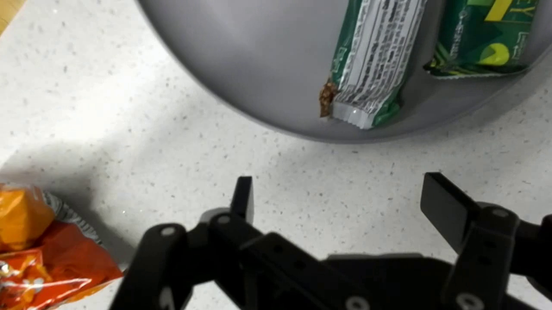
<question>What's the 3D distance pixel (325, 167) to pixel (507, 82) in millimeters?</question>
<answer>118 millimeters or so.</answer>
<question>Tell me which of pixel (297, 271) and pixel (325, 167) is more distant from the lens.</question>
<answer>Pixel (325, 167) is further away.</answer>
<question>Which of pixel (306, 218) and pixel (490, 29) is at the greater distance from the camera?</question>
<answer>It's pixel (306, 218).</answer>
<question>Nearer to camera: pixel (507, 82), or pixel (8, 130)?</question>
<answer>It's pixel (507, 82).</answer>
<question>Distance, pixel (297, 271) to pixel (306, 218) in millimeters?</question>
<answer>Somewhere around 156 millimeters.</answer>
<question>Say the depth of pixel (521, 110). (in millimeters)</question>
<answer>The camera is 204 millimeters from pixel (521, 110).</answer>
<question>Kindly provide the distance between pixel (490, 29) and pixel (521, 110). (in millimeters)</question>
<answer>That's roughly 73 millimeters.</answer>
